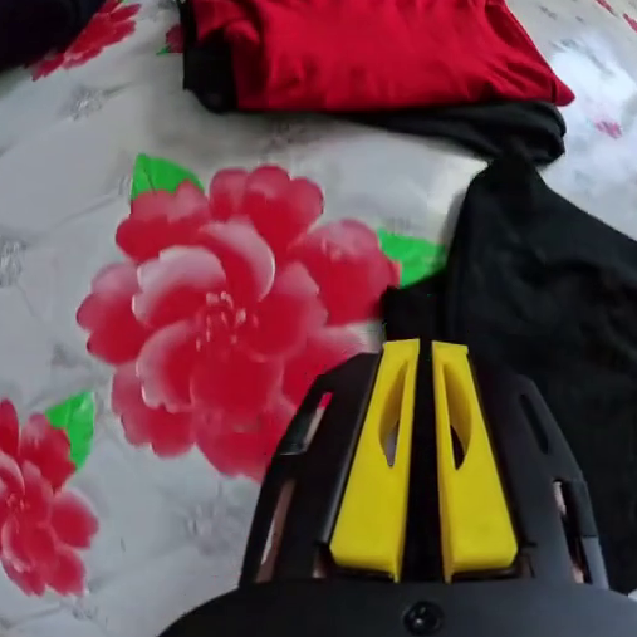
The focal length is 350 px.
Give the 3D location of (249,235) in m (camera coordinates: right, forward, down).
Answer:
(-0.049, 0.244, -0.056)

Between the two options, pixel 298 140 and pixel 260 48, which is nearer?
pixel 260 48

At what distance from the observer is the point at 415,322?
0.784 feet

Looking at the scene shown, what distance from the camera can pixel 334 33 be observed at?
24.4 centimetres

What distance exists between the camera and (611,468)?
0.222 meters

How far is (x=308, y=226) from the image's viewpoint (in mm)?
249

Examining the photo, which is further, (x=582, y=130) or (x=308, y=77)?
(x=582, y=130)

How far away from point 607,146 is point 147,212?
52.2cm

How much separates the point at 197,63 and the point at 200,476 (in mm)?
288

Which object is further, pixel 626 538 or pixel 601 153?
pixel 601 153

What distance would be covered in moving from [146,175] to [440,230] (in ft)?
0.755

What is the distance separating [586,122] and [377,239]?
36.9cm

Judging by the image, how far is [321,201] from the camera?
0.837ft

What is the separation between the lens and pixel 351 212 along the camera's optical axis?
10.06 inches

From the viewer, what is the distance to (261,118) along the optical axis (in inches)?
10.57

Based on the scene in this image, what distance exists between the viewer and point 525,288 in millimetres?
250

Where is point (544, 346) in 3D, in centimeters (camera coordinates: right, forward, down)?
(17.8, 24.1, 2.1)

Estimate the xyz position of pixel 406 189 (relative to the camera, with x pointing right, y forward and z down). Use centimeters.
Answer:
(6.5, 26.7, -10.4)

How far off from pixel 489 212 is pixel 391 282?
10.9 cm

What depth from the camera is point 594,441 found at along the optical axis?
0.743 feet

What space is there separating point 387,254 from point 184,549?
24.2 centimetres
